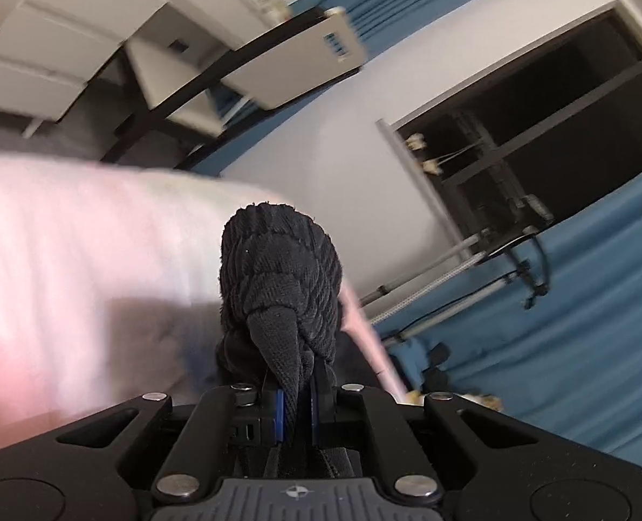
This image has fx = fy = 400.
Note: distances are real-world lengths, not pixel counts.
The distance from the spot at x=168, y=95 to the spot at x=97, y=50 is 25 centimeters.
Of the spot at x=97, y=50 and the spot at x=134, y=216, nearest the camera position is the spot at x=134, y=216.
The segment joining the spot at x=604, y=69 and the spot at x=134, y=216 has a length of 207 centimeters.
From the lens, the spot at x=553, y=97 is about 154 centimeters away.
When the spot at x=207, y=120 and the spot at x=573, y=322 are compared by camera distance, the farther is the spot at x=573, y=322.
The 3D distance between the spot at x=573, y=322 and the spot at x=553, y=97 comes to 100 centimeters.
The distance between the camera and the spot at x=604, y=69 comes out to 143 centimeters.
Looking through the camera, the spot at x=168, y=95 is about 104 centimeters away.
